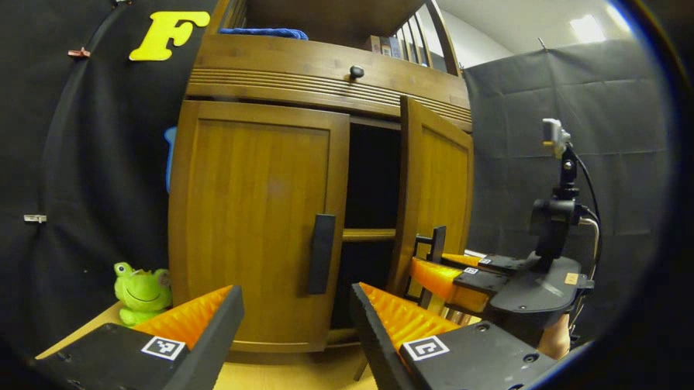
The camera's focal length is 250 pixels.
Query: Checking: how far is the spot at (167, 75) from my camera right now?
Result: 61.0 centimetres.
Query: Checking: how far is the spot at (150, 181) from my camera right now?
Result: 62.7 centimetres.
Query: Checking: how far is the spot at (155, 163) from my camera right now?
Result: 63.0 centimetres.
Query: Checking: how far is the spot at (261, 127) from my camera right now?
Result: 35.1 centimetres.
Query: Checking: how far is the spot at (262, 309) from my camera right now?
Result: 37.6 centimetres.
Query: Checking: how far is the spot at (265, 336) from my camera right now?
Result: 38.7 centimetres.
